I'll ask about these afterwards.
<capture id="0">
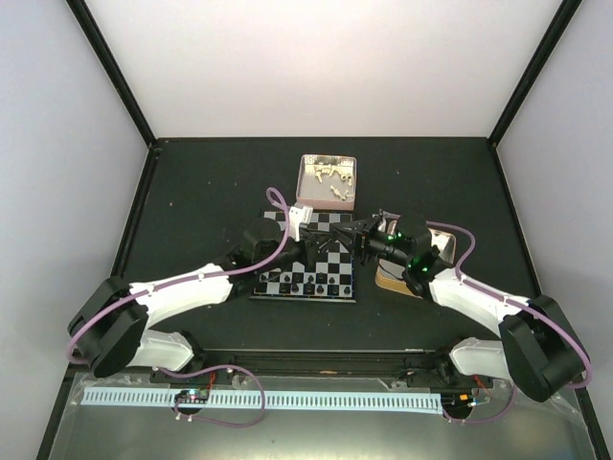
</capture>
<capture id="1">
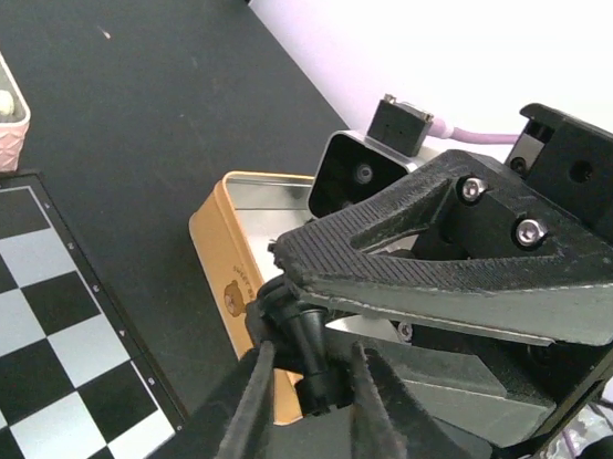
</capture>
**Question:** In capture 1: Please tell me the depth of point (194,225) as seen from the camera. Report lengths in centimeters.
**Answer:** Approximately 34.4 centimetres.

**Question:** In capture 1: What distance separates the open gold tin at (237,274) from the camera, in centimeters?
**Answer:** Approximately 31.0 centimetres.

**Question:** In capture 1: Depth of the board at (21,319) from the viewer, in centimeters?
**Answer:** Approximately 22.7 centimetres.

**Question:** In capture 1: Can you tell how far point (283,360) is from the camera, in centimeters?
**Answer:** Approximately 9.5 centimetres.

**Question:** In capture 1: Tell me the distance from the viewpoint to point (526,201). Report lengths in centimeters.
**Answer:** Approximately 11.4 centimetres.

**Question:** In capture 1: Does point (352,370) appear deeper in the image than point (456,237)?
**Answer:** No.

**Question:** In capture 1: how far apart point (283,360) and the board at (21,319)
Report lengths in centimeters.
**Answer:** Approximately 19.7 centimetres.

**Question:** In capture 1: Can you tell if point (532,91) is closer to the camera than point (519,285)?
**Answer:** No.

